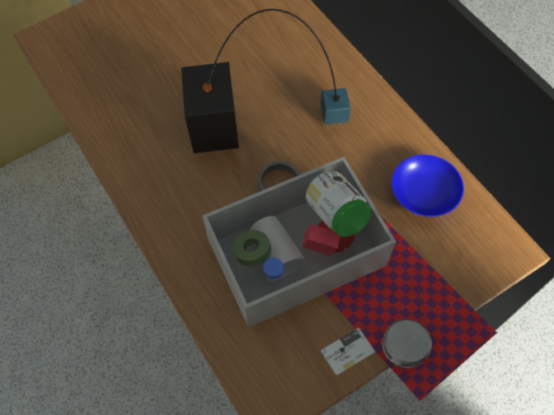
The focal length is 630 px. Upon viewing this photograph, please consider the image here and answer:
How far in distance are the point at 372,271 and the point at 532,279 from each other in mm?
643

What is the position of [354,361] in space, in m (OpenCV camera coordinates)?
(0.144, 0.285, 1.185)

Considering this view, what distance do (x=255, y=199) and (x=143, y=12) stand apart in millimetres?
666

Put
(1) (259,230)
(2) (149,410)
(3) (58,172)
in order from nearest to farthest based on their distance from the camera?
(1) (259,230)
(2) (149,410)
(3) (58,172)

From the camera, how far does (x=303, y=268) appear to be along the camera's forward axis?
49.79 inches

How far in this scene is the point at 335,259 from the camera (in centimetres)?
127.3

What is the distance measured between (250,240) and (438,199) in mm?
412

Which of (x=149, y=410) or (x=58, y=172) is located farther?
(x=58, y=172)

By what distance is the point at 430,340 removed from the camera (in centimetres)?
117.0

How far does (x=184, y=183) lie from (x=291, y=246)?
30.0 centimetres

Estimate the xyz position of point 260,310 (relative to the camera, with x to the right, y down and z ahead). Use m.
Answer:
(-0.031, 0.187, 1.152)

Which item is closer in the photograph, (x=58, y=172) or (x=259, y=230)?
(x=259, y=230)

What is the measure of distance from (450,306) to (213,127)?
23.19 inches

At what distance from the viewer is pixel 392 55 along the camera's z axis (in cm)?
171.3

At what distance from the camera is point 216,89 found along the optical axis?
1.289 metres

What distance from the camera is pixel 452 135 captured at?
1.661 meters

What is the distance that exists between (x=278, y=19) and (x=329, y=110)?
0.335 metres

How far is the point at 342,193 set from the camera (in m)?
1.145

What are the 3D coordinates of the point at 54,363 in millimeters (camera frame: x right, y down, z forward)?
(-721, 507, 2024)

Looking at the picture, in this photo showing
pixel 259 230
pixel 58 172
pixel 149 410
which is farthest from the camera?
pixel 58 172

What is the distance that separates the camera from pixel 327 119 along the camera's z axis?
140.2 centimetres

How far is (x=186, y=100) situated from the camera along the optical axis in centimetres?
127.7
